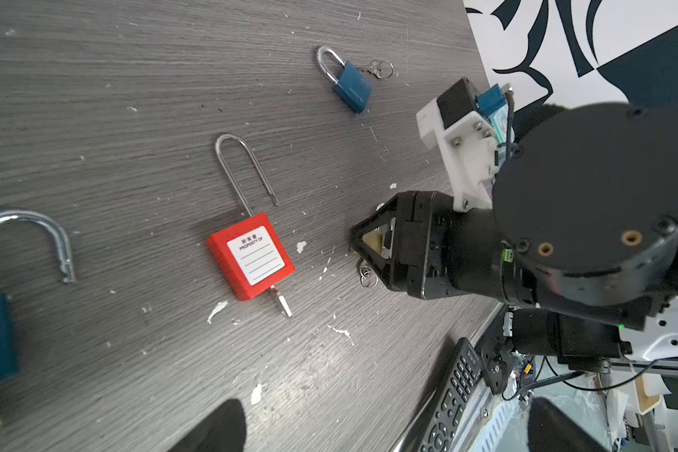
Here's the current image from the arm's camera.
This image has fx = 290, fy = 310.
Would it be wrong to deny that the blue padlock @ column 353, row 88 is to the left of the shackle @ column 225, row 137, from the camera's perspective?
no
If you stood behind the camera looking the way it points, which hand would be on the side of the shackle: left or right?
left
